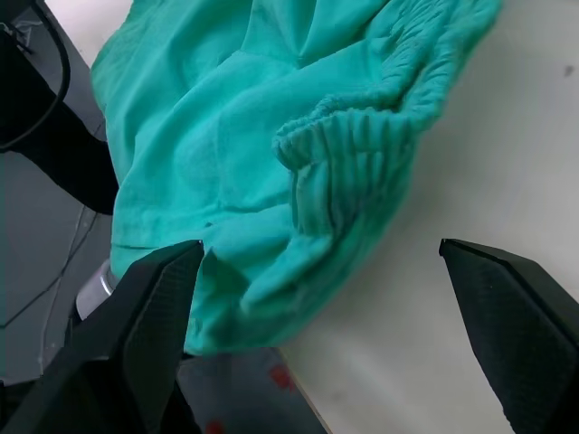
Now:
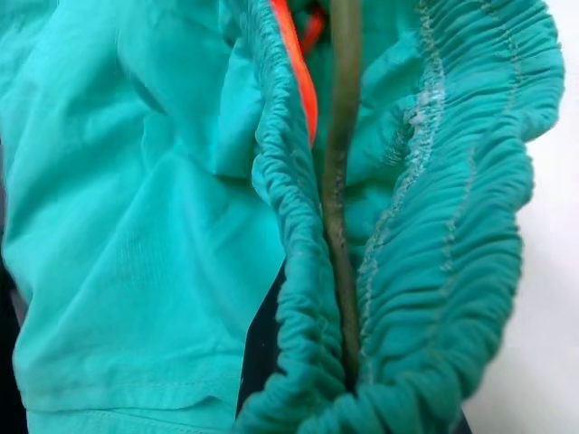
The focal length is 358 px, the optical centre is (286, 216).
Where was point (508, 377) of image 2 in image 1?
out of view
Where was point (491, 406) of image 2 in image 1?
out of view
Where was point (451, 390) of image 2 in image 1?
on the gripper
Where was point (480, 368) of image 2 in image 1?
on the gripper
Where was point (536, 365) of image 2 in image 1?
out of view
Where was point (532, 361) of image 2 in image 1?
out of view
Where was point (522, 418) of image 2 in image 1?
out of view
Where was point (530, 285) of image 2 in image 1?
out of view
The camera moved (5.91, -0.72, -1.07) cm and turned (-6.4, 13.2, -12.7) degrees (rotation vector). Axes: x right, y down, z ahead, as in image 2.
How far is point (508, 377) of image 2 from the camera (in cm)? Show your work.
Same point in image 1: out of view, so can't triangulate
Depth by eye ≈ 15.9 cm
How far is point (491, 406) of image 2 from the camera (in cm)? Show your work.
Same point in image 1: out of view, so can't triangulate
Depth by eye ≈ 15.6 cm
